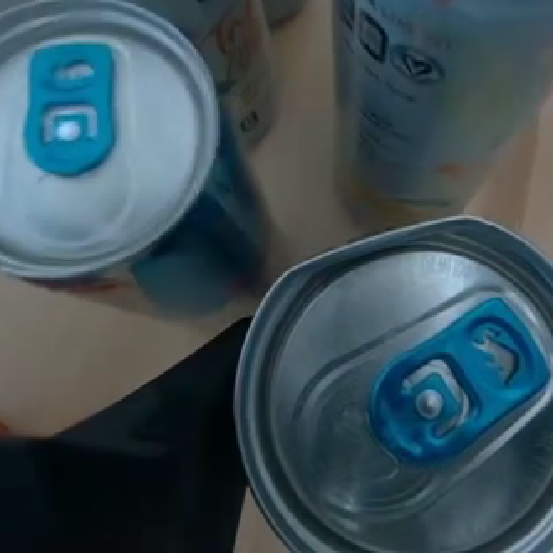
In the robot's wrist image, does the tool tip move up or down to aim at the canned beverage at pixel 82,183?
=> up
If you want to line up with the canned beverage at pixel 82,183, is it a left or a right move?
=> left
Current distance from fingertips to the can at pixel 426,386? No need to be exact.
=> 3cm
